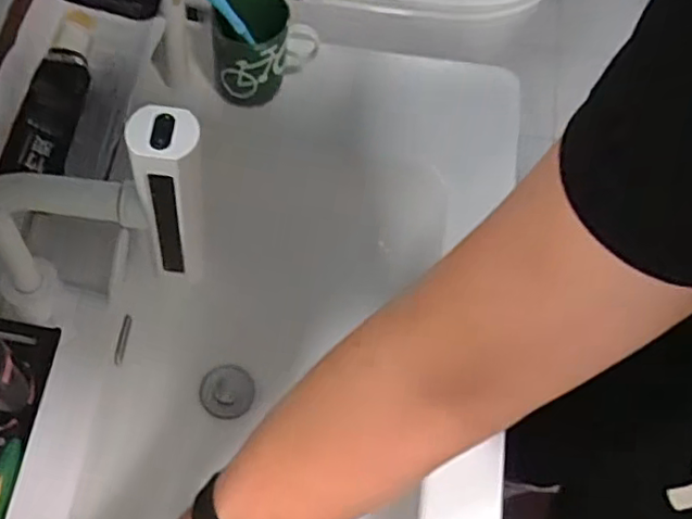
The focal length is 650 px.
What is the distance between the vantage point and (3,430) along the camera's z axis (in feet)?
1.385

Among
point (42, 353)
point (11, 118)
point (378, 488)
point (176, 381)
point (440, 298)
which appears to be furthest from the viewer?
point (176, 381)

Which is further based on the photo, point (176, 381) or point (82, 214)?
point (176, 381)

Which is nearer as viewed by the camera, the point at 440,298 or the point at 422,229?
the point at 440,298

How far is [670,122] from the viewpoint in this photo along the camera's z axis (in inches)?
13.64

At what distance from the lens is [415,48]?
1554 mm

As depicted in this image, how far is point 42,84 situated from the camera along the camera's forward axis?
544 millimetres

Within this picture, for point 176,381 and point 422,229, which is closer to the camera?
point 176,381

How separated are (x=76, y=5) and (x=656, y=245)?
529mm

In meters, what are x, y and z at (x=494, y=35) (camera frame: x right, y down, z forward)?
(0.346, -0.534, 1.736)

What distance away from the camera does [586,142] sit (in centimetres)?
34.2

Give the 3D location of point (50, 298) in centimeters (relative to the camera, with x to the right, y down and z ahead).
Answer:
(-25.0, 3.2, 51.5)

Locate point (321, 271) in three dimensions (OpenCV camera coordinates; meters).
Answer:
(-0.032, 0.017, 0.754)

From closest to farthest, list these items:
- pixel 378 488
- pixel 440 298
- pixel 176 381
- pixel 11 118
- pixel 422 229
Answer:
pixel 440 298 < pixel 378 488 < pixel 11 118 < pixel 176 381 < pixel 422 229

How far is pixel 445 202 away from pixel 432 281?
17.24 inches

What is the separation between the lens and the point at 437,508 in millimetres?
559

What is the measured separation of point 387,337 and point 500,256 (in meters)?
0.068

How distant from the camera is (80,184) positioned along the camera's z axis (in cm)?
38.7

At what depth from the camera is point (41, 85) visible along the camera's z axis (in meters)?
0.543

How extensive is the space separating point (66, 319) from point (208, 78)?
1.214 ft

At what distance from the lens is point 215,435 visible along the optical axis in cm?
72.6

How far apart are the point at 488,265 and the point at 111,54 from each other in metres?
0.430

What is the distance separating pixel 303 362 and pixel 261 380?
0.057 meters
